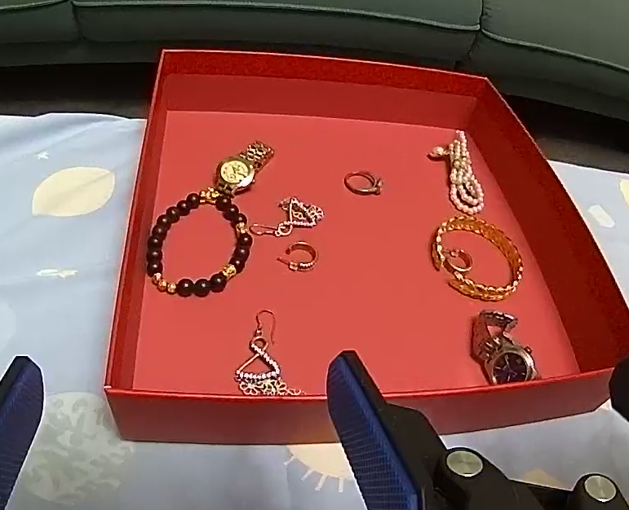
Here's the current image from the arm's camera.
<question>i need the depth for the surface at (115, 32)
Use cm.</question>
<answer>About 72.5 centimeters.</answer>
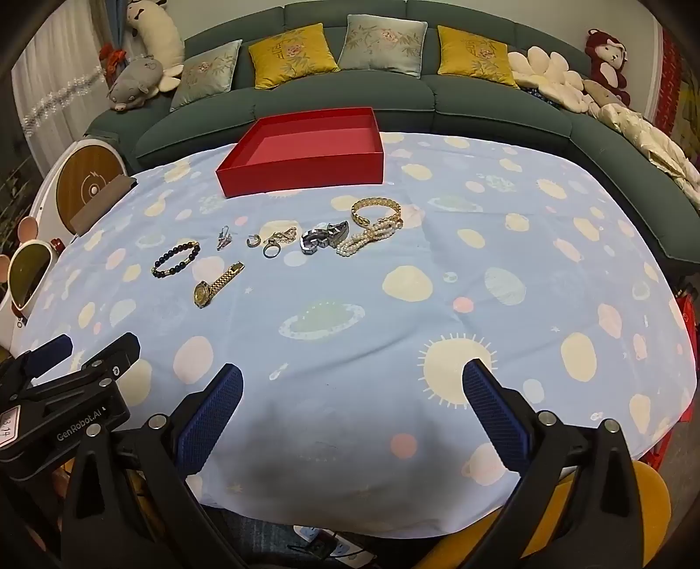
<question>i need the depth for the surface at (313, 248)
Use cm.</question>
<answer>About 28.1 centimeters.</answer>
